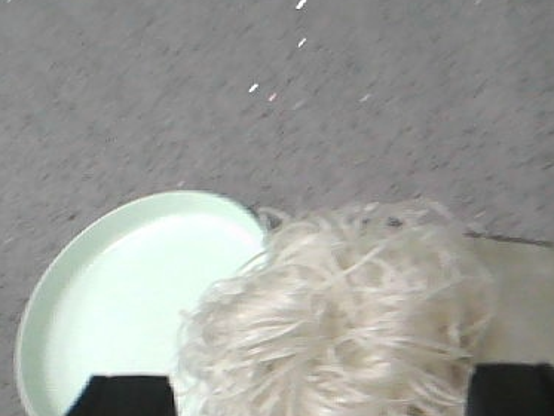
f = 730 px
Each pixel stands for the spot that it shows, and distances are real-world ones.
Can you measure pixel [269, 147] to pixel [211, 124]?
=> approximately 6.2 centimeters
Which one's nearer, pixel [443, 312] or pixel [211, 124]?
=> pixel [443, 312]
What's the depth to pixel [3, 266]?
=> approximately 56.3 centimeters
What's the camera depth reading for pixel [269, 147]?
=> approximately 53.6 centimeters
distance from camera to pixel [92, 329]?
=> approximately 49.6 centimeters
